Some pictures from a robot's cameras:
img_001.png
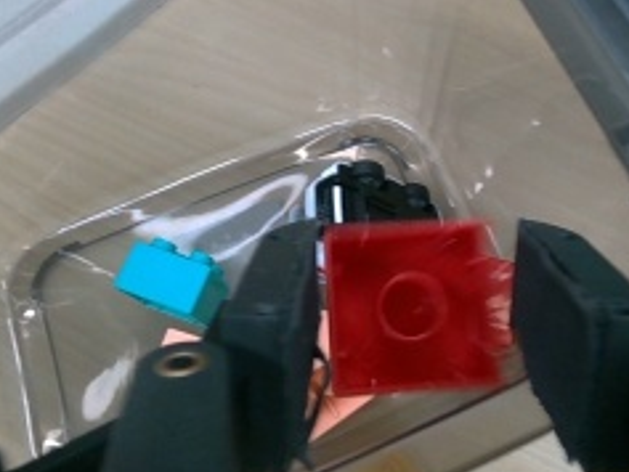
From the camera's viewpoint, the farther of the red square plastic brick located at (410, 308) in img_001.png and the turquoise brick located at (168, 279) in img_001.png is the turquoise brick.
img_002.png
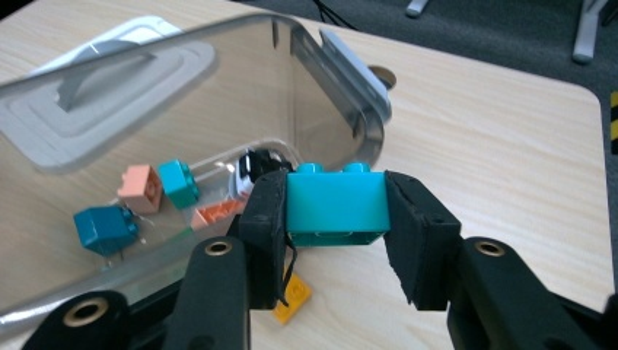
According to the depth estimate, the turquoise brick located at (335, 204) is 9.5 cm from the camera.
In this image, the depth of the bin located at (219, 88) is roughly 27.5 cm.
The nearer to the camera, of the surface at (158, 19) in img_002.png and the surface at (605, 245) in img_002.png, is the surface at (605, 245) in img_002.png.
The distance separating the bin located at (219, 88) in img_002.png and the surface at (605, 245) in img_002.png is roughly 36.1 cm.
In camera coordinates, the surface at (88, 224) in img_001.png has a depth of 26.7 cm.
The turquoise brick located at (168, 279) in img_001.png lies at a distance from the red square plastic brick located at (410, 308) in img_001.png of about 14.0 cm.
